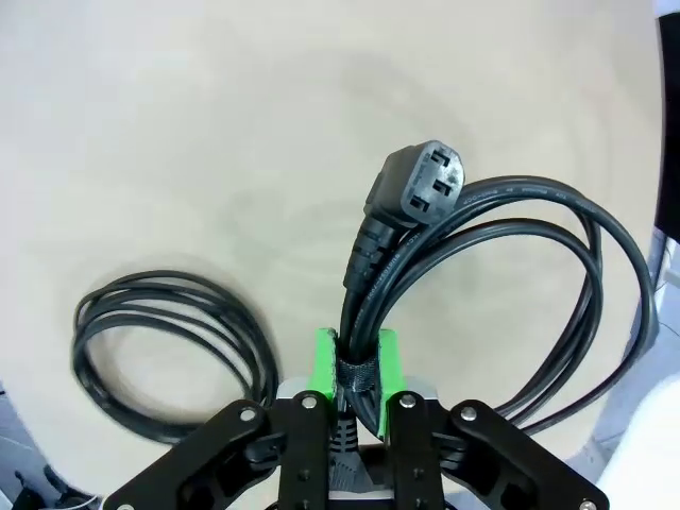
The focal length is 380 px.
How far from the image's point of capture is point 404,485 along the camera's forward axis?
7.5 cm

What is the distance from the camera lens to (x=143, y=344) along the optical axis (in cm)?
24.7

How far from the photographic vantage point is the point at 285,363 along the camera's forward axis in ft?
0.846

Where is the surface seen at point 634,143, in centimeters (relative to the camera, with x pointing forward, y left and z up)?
(21.3, -21.4, 8.6)

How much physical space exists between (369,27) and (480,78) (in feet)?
0.232

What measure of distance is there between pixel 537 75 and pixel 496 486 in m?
0.222

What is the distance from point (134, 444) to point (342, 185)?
288 mm

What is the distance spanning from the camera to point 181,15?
0.568ft

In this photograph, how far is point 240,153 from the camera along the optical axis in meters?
0.206

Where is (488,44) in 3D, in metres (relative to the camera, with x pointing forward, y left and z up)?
(0.189, -0.086, 0.128)

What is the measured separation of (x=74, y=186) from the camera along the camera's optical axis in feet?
0.666

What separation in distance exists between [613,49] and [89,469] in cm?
59.1

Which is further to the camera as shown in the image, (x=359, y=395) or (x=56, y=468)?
(x=56, y=468)

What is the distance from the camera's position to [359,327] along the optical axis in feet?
0.433

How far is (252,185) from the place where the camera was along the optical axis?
0.213 meters

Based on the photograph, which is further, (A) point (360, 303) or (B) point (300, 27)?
(B) point (300, 27)

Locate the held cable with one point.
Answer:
(579,255)

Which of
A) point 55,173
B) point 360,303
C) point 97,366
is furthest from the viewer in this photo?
point 97,366
